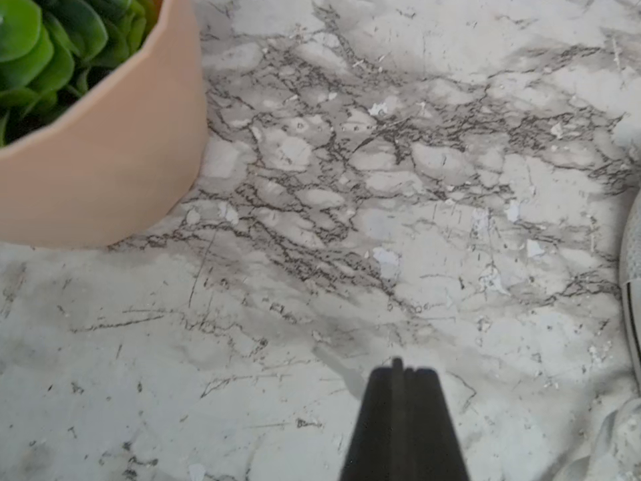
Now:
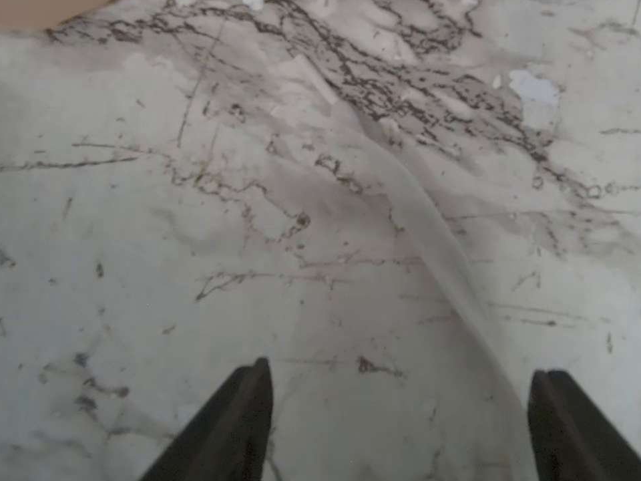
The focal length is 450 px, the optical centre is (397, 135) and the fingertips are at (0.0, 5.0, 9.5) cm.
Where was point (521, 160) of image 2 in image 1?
[380, 296]
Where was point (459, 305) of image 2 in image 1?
[351, 380]
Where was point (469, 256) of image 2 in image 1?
[356, 352]
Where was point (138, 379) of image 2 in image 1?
[164, 452]
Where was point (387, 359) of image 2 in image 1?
[313, 417]
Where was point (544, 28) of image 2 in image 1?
[389, 224]
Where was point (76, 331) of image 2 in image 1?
[124, 428]
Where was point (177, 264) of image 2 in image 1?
[189, 377]
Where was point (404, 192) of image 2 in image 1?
[320, 320]
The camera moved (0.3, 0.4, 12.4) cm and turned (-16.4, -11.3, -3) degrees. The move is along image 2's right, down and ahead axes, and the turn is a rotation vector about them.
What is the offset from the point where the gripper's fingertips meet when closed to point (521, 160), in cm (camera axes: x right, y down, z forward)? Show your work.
Match in image 1: (380, 296)
Lens distortion: small
With the camera's turn undone = (380, 296) rotated by (16.4, 11.3, 3) degrees = (464, 163)
Parallax in x = 464 - 521 = -57 px
Pixels from centre = 464 - 397 = 67 px
Depth = (focal length × move right - pixels from centre × move ahead) / parallax = (450 × 0.3 - 67 × 12.4) / (-57) = (135 - 830.8) / (-57) = -695.8 / (-57) = 12.2 cm
Right of the camera = (x - centre x) × depth / focal length = (521 - 397) × 12.2 / 450 = 3.4 cm
Down from the camera = (y - centre y) × depth / focal length = (160 - 135) × 12.2 / 450 = 0.7 cm
From the fingertips = (right, down, depth) - fingertips = (3.4, 0.7, 12.2) - (0.0, 5.0, 9.5) = (3.4, -4.3, 2.7) cm
Between the fingers? no
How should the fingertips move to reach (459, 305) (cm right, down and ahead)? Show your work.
Match in image 1: (351, 380)
Lens distortion: small, but non-square pixels can throw off triangulation
Depth by eye ≈ 11.7 cm
Right of the camera ≈ 1.6 cm
Down from the camera ≈ 4.1 cm
From the fingertips = (right, down, depth) - fingertips = (1.6, 4.1, 11.7) - (0.0, 5.0, 9.5) = (1.6, -0.9, 2.2) cm
Between the fingers? no
